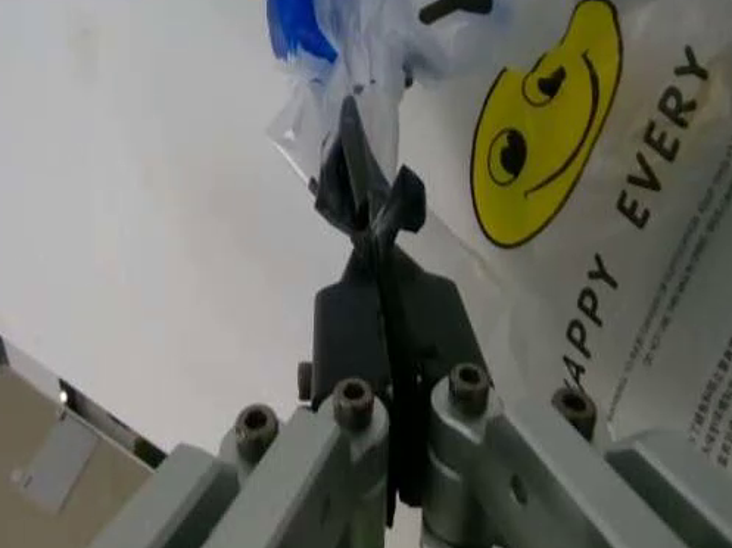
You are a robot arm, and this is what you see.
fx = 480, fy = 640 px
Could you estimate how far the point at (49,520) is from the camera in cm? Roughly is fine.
The point at (49,520) sits about 191 centimeters away.

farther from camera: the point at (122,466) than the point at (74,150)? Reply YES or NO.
YES

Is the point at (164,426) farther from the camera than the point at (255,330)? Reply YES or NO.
YES

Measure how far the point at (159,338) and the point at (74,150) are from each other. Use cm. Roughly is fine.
Looks like 24 centimeters.

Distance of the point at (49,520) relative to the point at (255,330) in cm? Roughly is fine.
Roughly 190 centimeters in a straight line.

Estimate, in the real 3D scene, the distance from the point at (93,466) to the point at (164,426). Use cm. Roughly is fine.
Close to 161 centimeters.

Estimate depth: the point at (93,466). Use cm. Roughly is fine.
Roughly 208 centimeters.

